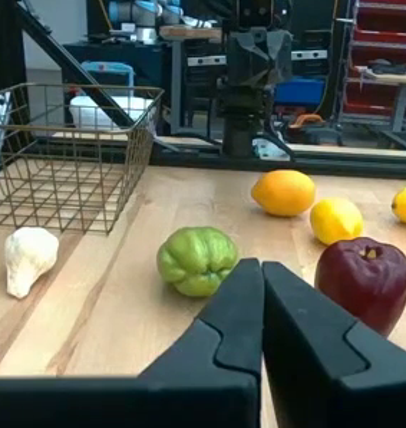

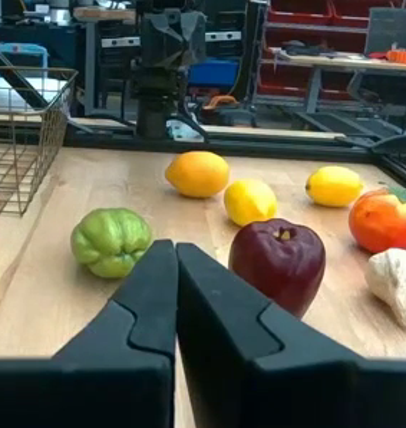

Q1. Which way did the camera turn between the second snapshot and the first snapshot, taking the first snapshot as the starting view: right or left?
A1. Right

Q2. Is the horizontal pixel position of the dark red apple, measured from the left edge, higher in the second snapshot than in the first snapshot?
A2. No

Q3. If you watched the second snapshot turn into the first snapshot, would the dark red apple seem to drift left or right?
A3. Right

